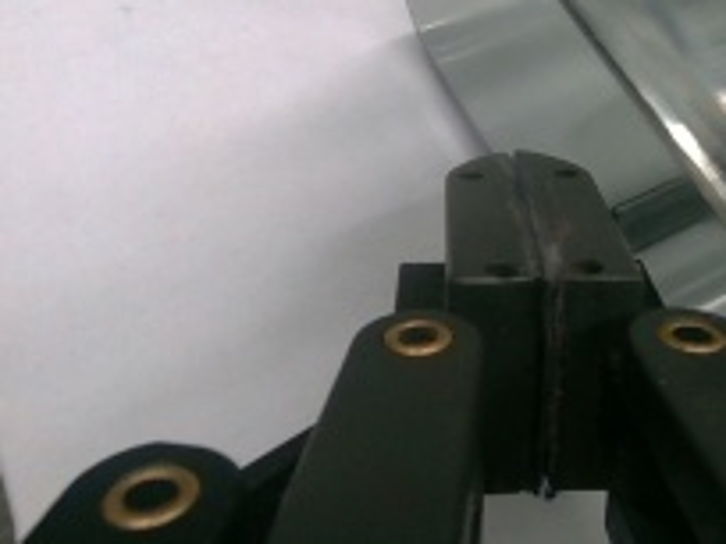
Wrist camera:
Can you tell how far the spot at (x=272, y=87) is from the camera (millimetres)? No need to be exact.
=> The scene depth at the spot at (x=272, y=87) is 131 millimeters.
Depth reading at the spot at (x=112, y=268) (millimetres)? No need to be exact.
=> The depth of the spot at (x=112, y=268) is 119 millimeters.
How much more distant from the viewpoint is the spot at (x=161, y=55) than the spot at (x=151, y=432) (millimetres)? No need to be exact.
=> The depth of the spot at (x=161, y=55) exceeds that of the spot at (x=151, y=432) by 25 millimeters.
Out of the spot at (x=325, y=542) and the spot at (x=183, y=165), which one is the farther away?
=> Of the spot at (x=325, y=542) and the spot at (x=183, y=165), the one farther from the camera is the spot at (x=183, y=165).
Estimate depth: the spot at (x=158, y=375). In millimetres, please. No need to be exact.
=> The camera's distance to the spot at (x=158, y=375) comes out to 111 millimeters.
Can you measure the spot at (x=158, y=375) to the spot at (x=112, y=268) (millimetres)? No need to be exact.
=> The vector from the spot at (x=158, y=375) to the spot at (x=112, y=268) has a length of 18 millimeters.
